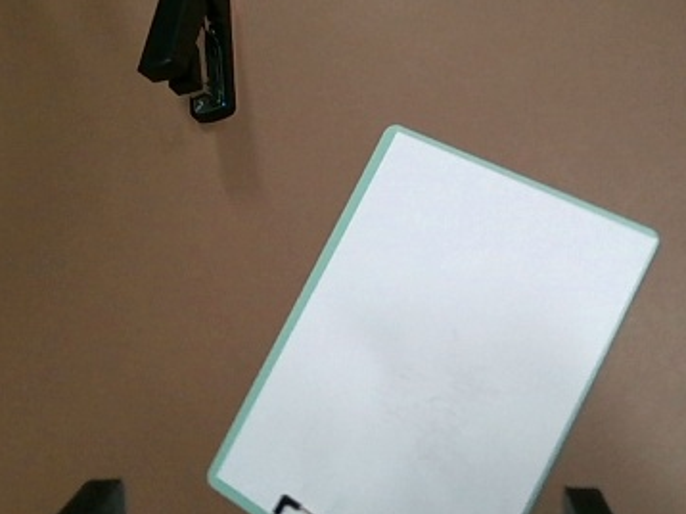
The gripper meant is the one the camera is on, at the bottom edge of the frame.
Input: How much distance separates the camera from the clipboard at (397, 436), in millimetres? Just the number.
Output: 521
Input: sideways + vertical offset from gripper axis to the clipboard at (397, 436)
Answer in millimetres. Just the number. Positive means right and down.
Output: [+13, +123]
